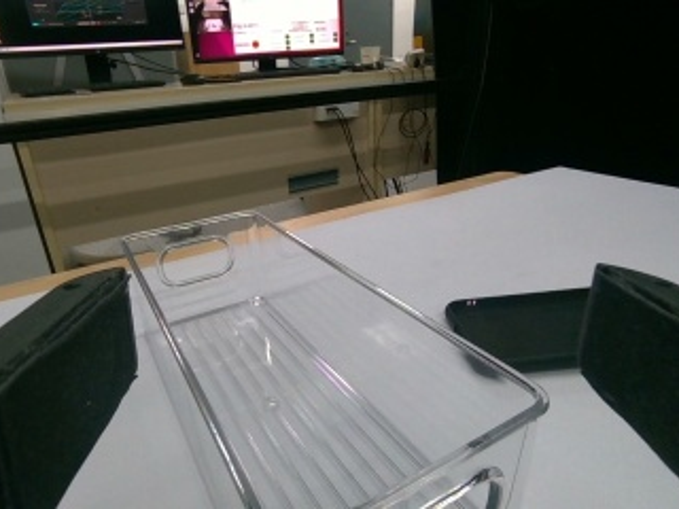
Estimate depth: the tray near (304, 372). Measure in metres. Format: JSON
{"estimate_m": 0.280}
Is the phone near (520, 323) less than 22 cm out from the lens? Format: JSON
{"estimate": false}
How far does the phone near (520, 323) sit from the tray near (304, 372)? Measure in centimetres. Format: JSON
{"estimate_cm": 15.2}
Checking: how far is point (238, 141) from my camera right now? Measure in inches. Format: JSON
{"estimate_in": 59.8}
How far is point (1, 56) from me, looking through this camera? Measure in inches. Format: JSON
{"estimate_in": 55.4}
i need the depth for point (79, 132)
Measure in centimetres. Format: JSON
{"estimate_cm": 97.6}
